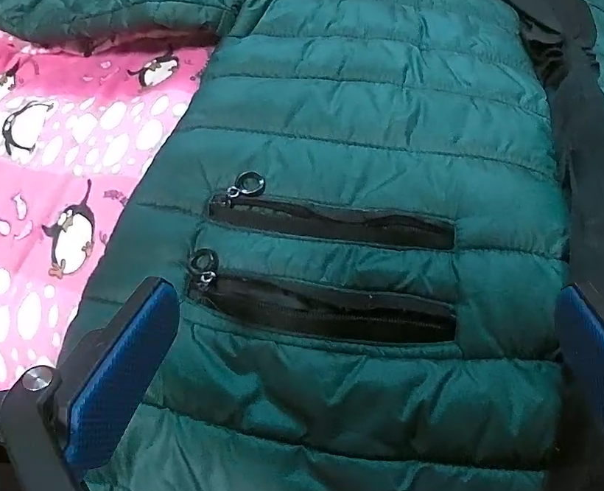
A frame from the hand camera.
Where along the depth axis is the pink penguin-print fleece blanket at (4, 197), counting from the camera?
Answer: About 265 mm
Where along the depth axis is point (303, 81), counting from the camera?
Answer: About 252 mm
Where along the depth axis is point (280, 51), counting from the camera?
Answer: About 267 mm
